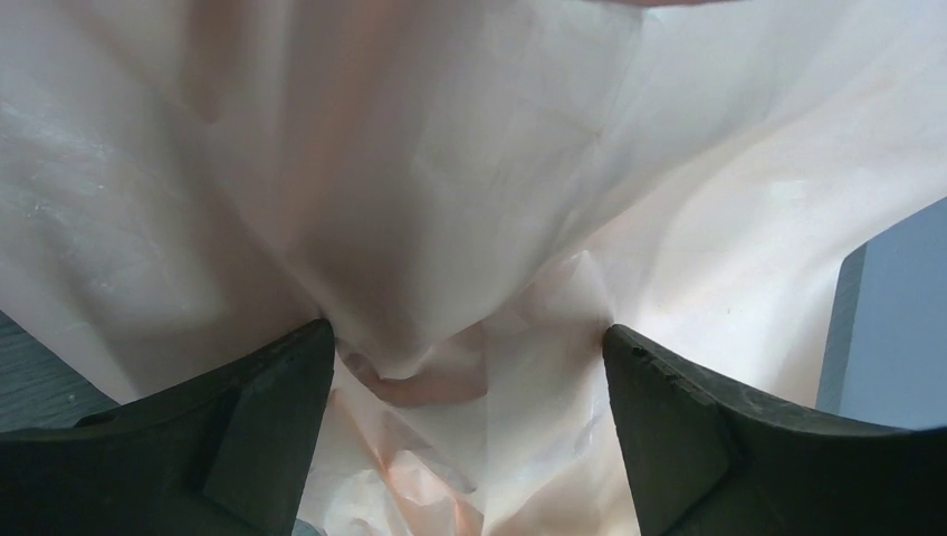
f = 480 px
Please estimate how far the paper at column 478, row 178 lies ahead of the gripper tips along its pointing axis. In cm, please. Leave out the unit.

1.5

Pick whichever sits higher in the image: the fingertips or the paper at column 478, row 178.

the paper at column 478, row 178

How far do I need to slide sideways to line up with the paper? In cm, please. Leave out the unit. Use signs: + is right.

0.4

